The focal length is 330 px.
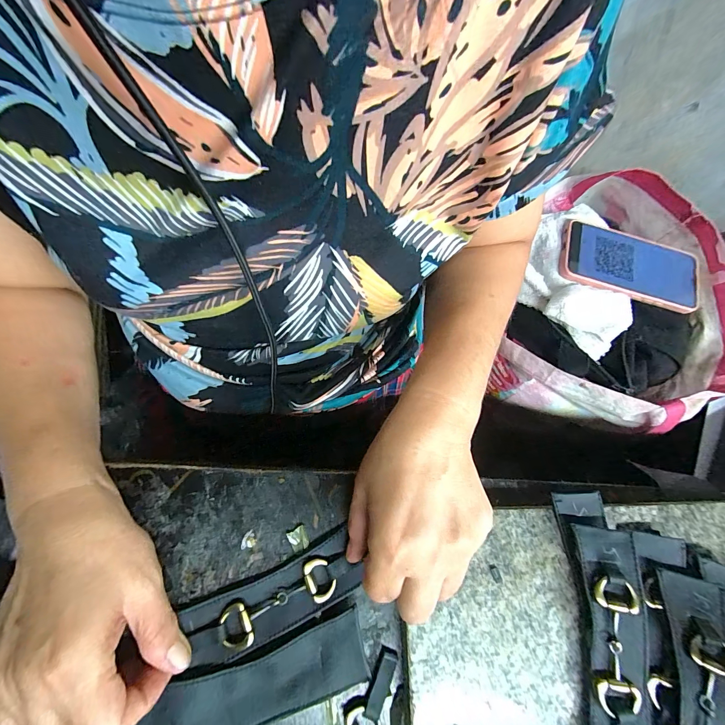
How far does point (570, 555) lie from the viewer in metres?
0.23

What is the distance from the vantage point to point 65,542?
177 millimetres

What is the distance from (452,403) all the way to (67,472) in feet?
0.78

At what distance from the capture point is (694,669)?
205 mm

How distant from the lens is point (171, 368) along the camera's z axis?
307 mm

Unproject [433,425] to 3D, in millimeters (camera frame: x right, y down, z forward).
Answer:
(42, 37, 195)

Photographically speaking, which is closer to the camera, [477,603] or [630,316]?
[477,603]

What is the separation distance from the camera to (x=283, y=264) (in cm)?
21.4

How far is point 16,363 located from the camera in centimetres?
22.5

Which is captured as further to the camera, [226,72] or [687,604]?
[687,604]

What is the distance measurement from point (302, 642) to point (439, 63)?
1.089 feet

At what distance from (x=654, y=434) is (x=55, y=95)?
55.0 centimetres

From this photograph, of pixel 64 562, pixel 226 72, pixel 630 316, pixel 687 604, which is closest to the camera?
pixel 226 72

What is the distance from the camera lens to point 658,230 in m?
0.46

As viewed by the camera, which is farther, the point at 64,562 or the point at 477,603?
the point at 477,603

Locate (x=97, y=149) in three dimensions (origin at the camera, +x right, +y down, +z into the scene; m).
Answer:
(-0.125, -0.101, 0.155)

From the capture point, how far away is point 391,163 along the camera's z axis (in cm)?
17.6

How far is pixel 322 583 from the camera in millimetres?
224

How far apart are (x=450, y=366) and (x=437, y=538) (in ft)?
0.34

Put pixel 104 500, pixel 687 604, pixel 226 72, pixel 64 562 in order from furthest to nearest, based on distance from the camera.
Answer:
1. pixel 687 604
2. pixel 104 500
3. pixel 64 562
4. pixel 226 72

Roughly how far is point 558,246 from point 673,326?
0.16m

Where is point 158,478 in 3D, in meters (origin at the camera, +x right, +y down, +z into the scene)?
(-0.147, 0.084, 0.237)

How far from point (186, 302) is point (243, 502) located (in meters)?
0.15
